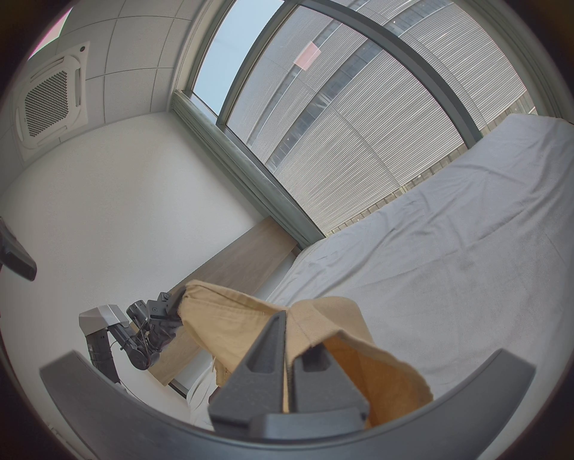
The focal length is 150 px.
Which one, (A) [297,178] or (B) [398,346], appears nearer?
(B) [398,346]

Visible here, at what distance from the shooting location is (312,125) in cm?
105.1

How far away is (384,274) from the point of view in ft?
1.47

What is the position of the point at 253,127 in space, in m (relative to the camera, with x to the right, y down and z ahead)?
(-0.327, -1.001, 1.327)

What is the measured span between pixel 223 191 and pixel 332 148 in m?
1.06

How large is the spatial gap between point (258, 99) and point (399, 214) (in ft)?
4.80

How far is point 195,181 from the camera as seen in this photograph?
1309mm

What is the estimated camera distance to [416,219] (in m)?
0.51

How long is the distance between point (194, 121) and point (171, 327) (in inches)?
76.94

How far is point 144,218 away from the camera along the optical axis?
3.026ft

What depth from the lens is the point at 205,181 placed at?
1370 millimetres

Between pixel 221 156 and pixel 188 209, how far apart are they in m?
0.64

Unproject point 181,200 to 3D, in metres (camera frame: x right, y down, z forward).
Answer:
(-0.899, -0.254, 1.160)

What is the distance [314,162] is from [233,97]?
42.36 inches

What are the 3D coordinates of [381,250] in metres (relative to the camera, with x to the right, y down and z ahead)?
(0.379, 0.081, 0.560)

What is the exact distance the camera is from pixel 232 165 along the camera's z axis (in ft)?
4.58

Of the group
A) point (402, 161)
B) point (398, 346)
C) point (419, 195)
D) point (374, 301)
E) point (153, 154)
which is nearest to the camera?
point (398, 346)

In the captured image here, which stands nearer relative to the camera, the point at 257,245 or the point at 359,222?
the point at 359,222

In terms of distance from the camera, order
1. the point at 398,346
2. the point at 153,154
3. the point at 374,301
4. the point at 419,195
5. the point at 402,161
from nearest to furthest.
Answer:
the point at 398,346, the point at 374,301, the point at 419,195, the point at 402,161, the point at 153,154

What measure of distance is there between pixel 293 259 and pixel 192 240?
93.6cm

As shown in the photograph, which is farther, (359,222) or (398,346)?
(359,222)

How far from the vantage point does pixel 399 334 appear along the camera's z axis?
24.7 centimetres

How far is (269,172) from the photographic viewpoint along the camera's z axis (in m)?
1.49
